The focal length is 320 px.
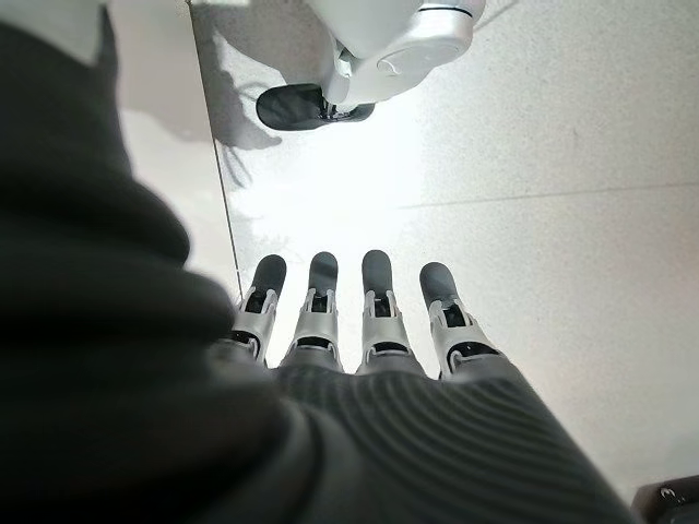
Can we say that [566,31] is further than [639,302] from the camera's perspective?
No

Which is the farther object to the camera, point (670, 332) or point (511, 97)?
point (670, 332)

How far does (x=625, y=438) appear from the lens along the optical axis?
0.747m

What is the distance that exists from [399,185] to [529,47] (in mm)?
268

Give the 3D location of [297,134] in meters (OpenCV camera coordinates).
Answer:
(-0.037, -0.201, 0.499)

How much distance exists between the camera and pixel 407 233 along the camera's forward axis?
0.560m

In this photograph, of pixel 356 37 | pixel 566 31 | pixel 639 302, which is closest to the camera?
pixel 356 37

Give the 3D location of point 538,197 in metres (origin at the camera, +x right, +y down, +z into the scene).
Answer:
(0.369, -0.116, 0.551)

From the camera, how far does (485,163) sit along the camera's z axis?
52.8 cm

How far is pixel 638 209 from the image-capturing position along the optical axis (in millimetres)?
566

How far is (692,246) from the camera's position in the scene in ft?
1.952

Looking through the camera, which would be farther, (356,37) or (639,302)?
(639,302)

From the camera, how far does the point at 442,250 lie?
0.574m

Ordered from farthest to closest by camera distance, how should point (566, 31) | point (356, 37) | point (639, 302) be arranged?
point (639, 302) → point (566, 31) → point (356, 37)

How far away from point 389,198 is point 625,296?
514 millimetres

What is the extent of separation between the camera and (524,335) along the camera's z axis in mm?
640

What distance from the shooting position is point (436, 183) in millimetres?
535

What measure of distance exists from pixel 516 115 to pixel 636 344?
0.553m

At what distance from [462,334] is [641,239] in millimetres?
737

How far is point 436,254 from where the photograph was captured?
0.576 m

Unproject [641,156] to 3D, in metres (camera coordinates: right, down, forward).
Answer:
(0.537, -0.183, 0.535)

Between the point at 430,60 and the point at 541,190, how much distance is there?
1.347 feet

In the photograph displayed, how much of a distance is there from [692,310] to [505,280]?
43.2cm
